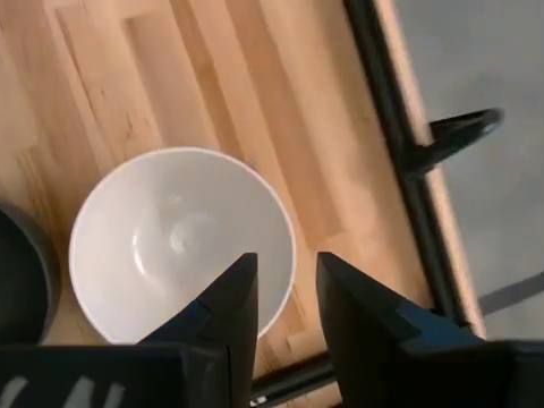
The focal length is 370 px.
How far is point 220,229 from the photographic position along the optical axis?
12.73 inches

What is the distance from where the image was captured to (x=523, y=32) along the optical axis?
4.171 ft

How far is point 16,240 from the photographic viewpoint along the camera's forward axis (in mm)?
291

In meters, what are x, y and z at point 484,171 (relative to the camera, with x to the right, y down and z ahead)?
(0.730, -0.111, 1.292)

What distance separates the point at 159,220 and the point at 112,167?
0.196 feet

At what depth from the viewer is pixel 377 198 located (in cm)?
34.6

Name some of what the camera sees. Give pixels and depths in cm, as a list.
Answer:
- white bowl (180,245): 32.1 cm

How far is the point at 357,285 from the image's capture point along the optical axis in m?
0.082

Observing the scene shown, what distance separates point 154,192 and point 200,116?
0.076 metres

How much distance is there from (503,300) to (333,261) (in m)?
1.533

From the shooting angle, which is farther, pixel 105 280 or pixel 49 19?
pixel 49 19

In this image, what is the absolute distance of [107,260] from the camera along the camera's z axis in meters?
0.272

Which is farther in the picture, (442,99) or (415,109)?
(442,99)

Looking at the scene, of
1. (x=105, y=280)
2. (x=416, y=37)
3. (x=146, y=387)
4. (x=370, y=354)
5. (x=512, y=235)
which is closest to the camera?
(x=146, y=387)

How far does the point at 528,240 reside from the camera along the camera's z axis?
134.0cm

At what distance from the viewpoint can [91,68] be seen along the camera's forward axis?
0.976 feet

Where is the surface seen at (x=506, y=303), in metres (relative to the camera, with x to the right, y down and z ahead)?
(0.842, 0.358, 1.352)

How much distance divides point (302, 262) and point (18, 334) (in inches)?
9.38
